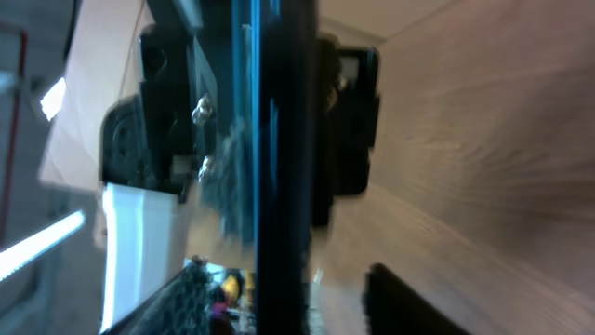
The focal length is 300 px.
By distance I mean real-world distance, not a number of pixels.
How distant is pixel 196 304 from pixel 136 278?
6.97 inches

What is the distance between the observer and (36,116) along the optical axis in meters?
3.407

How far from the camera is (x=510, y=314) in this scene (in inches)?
12.54

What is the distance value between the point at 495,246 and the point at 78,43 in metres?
0.982

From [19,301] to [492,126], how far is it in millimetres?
4775

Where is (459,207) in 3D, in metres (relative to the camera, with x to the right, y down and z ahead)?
(0.233, 0.058, 0.424)

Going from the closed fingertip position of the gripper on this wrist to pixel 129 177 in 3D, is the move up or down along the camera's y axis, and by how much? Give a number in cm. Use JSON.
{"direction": "up", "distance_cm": 2.8}

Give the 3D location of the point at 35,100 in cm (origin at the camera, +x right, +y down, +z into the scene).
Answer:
(-294.2, -74.7, 338.8)

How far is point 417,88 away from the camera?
1.957 ft

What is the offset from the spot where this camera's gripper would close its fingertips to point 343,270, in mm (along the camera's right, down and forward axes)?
(129, 242, 704)

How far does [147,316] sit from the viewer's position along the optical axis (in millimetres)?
61

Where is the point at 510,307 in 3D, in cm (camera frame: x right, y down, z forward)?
(23.2, 15.2, 32.0)

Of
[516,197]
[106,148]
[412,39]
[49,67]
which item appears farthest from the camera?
[49,67]

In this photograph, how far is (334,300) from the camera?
0.826m

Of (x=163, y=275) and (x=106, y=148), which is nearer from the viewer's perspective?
(x=106, y=148)

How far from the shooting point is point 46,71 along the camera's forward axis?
11.085ft

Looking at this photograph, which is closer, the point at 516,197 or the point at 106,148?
the point at 106,148

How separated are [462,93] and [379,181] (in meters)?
0.280

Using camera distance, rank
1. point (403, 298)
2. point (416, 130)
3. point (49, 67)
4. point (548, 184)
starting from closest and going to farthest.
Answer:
1. point (403, 298)
2. point (548, 184)
3. point (416, 130)
4. point (49, 67)

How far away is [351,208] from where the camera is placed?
2.724ft

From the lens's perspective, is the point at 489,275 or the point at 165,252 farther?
the point at 489,275

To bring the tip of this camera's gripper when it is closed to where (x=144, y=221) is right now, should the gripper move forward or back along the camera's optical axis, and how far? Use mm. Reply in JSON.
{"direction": "forward", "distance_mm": 120}

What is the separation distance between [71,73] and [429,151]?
2.856 feet

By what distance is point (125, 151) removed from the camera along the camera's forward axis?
18.4 centimetres

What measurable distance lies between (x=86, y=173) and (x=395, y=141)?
0.780 metres

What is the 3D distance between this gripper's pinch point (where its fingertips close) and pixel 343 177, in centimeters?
5.2

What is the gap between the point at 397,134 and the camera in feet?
2.121
